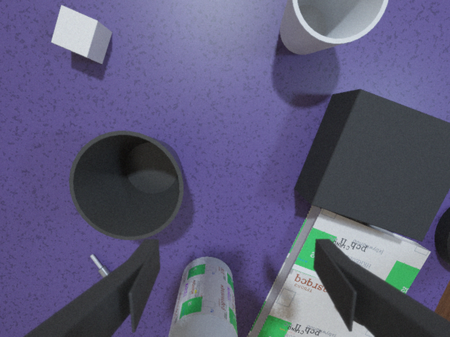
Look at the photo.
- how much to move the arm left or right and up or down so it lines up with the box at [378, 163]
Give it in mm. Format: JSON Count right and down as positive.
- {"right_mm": 125, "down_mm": -19}
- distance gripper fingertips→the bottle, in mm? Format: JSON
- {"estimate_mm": 131}
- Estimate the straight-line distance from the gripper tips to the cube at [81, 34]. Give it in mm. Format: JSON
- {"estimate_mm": 221}
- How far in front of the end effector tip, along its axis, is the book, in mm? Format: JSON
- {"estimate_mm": 138}
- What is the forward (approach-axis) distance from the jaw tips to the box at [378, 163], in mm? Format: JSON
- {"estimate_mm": 111}
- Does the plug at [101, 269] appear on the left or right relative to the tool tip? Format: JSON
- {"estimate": "left"}
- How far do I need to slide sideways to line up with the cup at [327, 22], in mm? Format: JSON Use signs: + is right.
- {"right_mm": 91}
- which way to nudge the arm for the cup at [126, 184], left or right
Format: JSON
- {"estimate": "left"}
